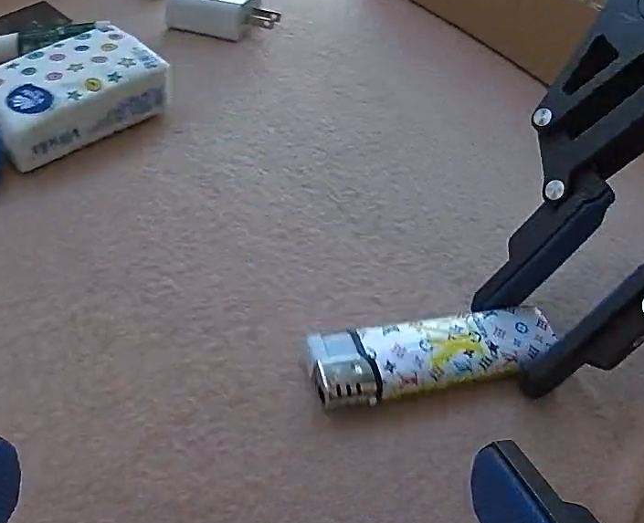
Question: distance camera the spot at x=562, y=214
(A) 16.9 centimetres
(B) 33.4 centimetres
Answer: A

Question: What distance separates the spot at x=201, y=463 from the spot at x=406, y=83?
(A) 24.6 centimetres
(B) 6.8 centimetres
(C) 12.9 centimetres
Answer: A

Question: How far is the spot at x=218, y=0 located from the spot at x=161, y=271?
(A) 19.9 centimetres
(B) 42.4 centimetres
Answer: A

